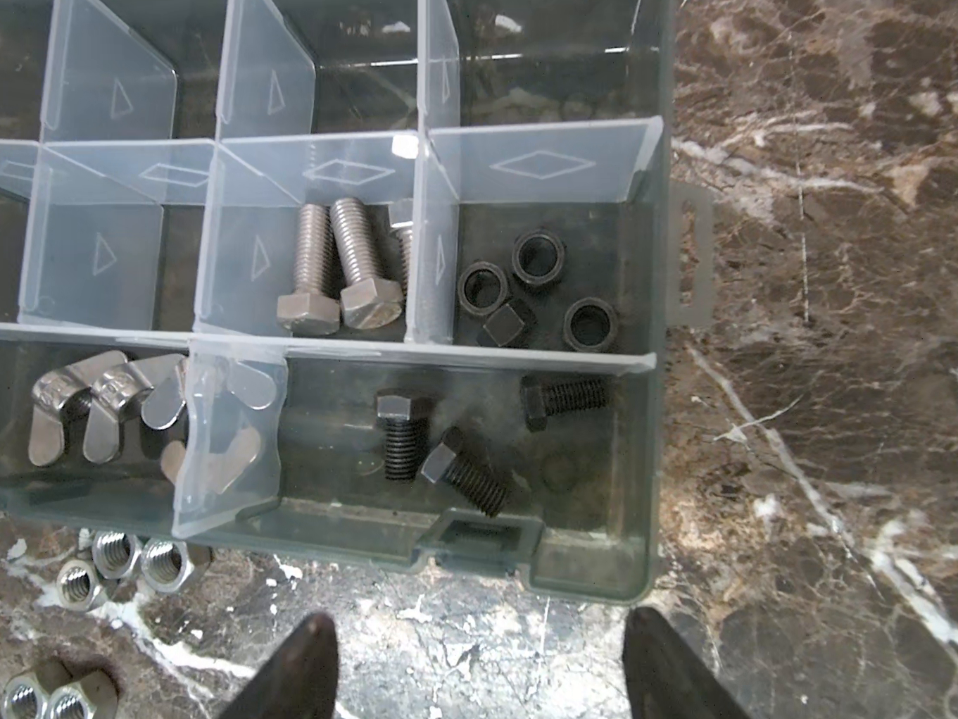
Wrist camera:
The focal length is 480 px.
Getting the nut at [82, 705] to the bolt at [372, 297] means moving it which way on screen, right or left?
right
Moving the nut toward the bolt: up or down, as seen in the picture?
up
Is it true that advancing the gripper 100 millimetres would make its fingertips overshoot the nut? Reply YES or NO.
YES.
